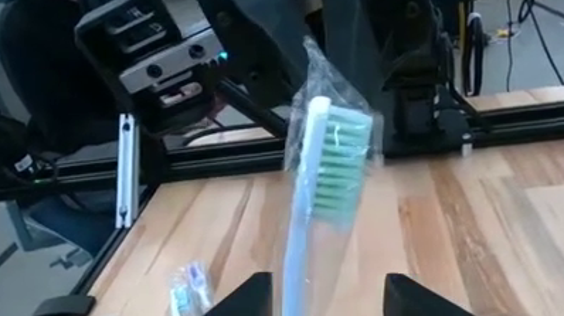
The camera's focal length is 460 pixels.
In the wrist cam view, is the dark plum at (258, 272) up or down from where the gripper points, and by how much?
No dark plum in this image
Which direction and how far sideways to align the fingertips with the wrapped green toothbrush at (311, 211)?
0.4cm left
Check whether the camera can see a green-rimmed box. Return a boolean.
False
